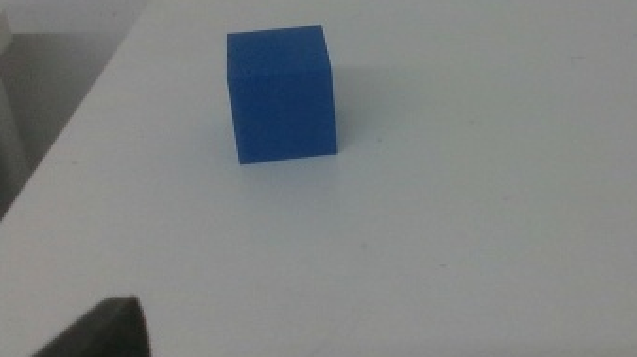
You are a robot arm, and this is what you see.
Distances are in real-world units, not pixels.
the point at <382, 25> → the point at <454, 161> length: 18.0 cm
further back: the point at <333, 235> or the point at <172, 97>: the point at <172, 97>
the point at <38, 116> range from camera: 75.5 cm
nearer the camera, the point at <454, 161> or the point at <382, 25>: the point at <454, 161>
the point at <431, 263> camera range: 37.8 cm
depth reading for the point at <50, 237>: 42.0 cm
